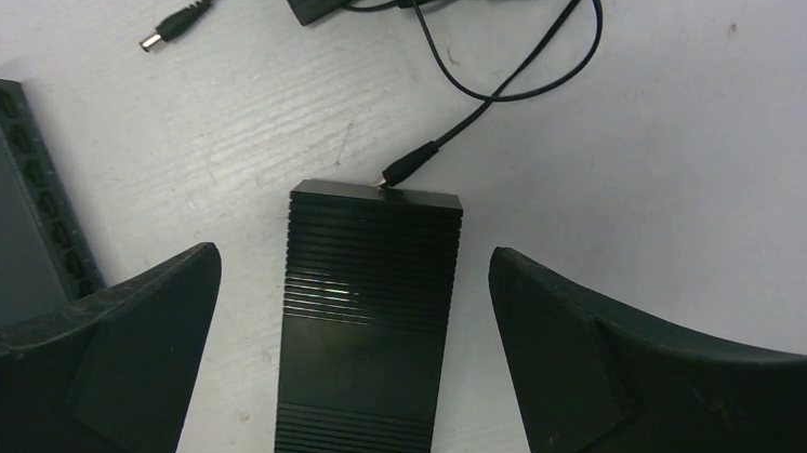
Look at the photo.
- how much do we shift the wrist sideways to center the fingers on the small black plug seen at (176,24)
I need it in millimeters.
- 76 mm left
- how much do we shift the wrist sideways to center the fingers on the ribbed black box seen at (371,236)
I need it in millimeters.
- 6 mm right
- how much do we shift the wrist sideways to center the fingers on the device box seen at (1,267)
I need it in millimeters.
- 153 mm left
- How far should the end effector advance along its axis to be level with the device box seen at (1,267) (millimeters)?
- ~24 mm
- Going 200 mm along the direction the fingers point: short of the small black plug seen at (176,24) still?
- no
